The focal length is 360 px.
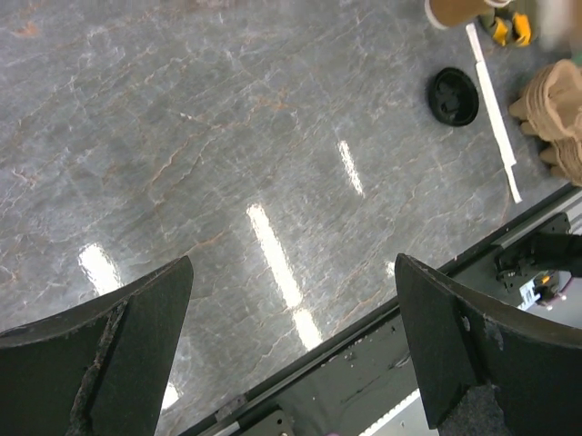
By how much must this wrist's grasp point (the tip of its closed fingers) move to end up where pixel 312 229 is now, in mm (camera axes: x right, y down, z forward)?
(22, -6, 304)

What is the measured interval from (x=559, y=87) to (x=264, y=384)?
638 mm

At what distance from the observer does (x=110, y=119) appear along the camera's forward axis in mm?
363

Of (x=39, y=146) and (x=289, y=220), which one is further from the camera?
(x=289, y=220)

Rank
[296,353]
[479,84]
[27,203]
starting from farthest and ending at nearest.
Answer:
[479,84] → [296,353] → [27,203]

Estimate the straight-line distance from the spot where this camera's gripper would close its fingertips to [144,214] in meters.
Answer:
0.277

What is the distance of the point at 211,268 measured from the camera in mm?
402

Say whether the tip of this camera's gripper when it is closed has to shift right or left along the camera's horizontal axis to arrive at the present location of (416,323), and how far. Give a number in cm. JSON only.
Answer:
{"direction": "right", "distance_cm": 4.3}

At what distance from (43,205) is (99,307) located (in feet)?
1.039

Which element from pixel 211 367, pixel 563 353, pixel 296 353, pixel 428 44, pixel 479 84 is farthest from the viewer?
pixel 479 84

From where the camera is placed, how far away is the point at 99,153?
359 mm

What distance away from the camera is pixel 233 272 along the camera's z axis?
0.412 m

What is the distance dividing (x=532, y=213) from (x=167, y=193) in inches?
24.07

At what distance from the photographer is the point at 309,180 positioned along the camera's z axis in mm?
452

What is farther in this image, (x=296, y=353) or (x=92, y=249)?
(x=296, y=353)

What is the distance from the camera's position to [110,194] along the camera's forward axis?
1.190 feet

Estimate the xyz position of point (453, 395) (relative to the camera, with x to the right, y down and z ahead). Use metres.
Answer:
(0.042, 0.047, 0.094)

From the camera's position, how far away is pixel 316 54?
1.503 feet

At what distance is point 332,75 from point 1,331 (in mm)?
455

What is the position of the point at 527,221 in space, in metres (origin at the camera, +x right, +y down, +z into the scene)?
(0.408, 0.003, 0.622)

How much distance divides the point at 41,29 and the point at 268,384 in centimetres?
44.7

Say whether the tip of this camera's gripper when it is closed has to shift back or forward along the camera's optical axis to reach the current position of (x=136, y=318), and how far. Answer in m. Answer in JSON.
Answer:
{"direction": "back", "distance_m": 0.052}

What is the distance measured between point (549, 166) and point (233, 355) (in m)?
0.638

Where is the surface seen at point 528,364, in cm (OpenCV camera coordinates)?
(4.2, 2.6, 6.4)

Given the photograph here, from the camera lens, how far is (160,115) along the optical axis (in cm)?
38.2

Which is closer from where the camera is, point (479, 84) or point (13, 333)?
point (13, 333)

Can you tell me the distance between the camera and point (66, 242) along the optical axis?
347 mm
